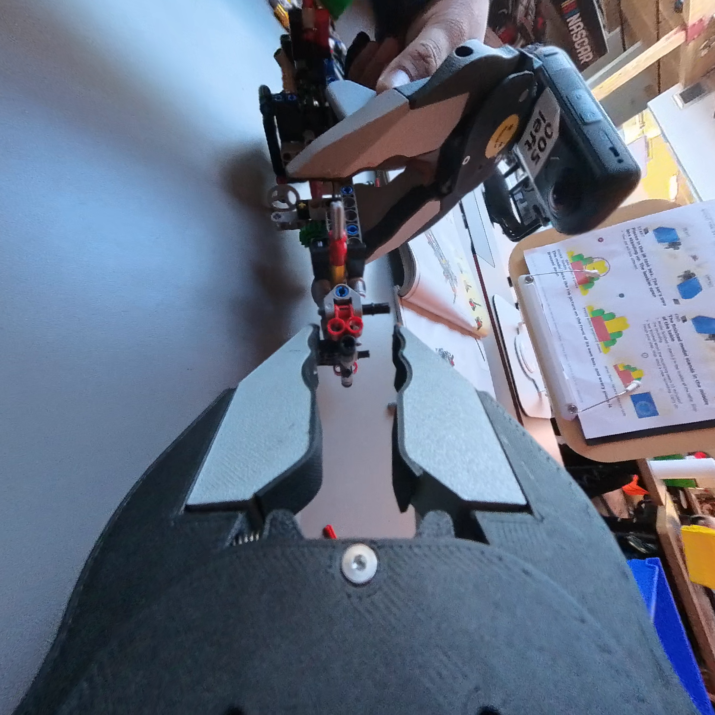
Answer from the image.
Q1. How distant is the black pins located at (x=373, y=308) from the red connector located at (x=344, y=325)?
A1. 17 mm

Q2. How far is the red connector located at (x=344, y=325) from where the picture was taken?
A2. 128 mm

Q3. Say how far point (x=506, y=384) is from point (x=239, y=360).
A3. 420 mm

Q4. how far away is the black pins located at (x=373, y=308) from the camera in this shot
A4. 136 mm

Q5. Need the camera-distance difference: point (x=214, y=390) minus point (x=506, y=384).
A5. -307 mm

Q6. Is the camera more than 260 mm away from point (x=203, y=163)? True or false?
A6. False

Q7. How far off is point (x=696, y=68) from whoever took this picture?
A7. 4910 mm

